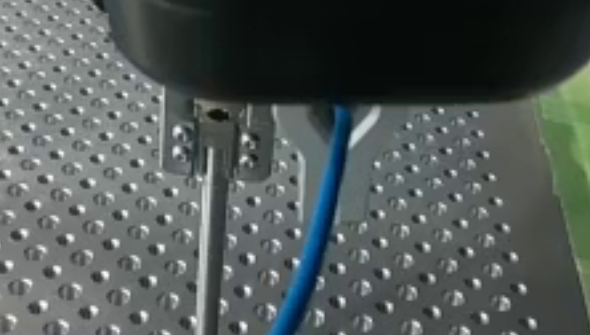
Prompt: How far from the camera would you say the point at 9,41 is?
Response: 48.1 centimeters.

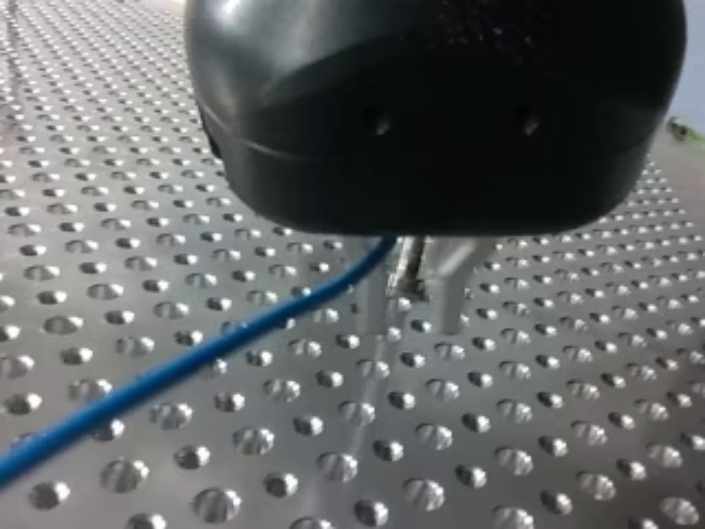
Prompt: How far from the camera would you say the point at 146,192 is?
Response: 25.9 centimeters.

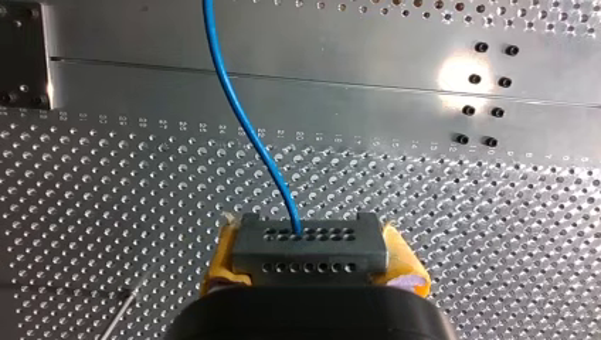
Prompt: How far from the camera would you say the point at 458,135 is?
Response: 44.0 centimeters.

